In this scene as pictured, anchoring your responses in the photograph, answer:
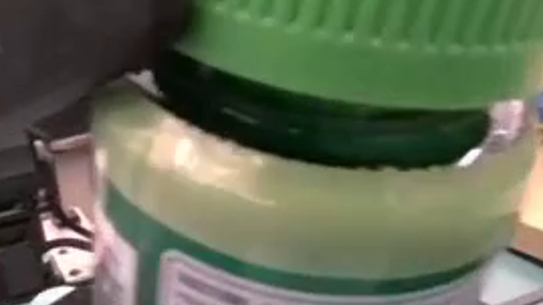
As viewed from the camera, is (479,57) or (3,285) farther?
(3,285)

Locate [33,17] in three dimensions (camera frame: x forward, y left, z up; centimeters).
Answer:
(5.7, 2.1, 1.2)

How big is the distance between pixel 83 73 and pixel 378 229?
3.0cm

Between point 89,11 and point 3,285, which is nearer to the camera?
point 89,11

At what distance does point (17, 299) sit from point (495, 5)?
1.720 feet

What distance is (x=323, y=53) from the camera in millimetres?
54

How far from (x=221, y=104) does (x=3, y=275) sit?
19.69 inches

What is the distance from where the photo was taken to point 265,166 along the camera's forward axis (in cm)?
6.0

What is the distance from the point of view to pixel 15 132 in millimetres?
66

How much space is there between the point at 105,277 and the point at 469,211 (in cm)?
4.0

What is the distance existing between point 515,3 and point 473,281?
2.9cm

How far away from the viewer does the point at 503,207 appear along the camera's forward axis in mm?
66

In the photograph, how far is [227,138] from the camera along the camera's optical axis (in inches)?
2.45

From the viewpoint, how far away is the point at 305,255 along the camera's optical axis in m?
0.061

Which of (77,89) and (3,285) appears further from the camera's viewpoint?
(3,285)

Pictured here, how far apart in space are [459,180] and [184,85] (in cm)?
2.7

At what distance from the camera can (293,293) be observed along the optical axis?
6.3 cm

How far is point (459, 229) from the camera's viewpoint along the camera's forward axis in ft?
0.206

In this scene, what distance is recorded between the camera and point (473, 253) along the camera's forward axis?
0.065 m

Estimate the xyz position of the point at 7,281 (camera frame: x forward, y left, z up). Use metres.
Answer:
(0.503, 0.215, -0.104)

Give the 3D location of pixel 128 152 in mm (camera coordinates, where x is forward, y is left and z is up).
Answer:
(63, 14, 0)
